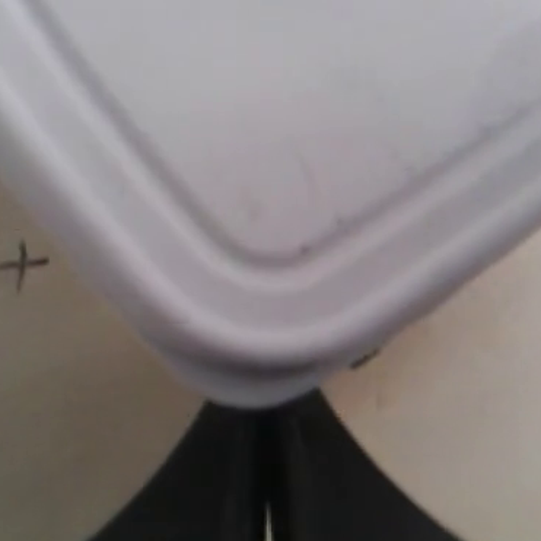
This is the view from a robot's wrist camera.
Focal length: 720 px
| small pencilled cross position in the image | [19, 264] |
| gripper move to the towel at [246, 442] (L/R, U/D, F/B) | not in this picture |
